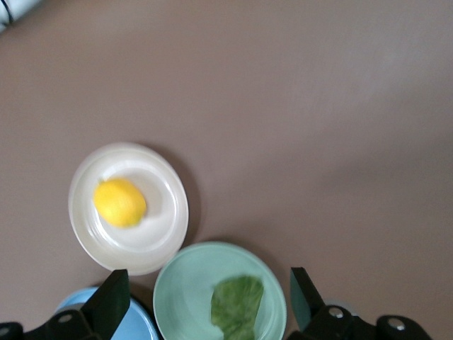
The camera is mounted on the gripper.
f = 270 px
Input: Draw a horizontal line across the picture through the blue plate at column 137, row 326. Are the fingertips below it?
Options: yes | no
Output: no
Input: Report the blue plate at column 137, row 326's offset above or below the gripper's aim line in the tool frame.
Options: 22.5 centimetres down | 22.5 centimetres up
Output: 22.5 centimetres down
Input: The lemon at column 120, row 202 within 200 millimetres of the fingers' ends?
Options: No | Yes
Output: No
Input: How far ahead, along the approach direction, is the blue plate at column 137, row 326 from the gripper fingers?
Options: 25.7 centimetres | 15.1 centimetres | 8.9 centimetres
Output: 25.7 centimetres
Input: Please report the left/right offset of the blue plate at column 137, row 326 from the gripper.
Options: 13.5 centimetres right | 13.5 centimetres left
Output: 13.5 centimetres left
